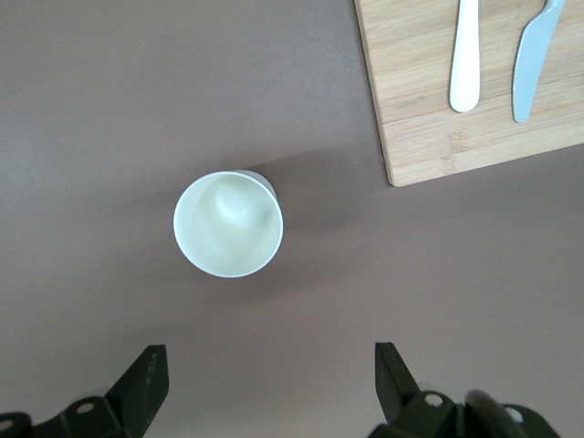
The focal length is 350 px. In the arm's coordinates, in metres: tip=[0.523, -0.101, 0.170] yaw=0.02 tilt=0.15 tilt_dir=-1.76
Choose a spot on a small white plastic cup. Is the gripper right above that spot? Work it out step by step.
Small white plastic cup: at (228, 213)
Going straight down, the gripper lands at: (286, 235)
Error right in the image: about -0.052 m
Error up in the image: about 0.022 m
Image right, in the arm's axes = (cos(yaw), sin(yaw)) = (cos(0.02), sin(0.02)) = (1.000, 0.020)
Image up, in the arm's axes = (-sin(yaw), cos(yaw)) = (-0.020, 1.000)
Move = error right * image right + error up * image up = -0.052 * (1.000, 0.020) + 0.022 * (-0.020, 1.000) = (-0.052, 0.021) m
Goal = tip + move = (0.523, -0.101) + (-0.052, 0.021) = (0.471, -0.080) m
Length of the move = sqrt((-0.052)^2 + 0.021^2) = 0.056 m
Lined up (within 0.02 m)? 0.056 >= 0.02, so no
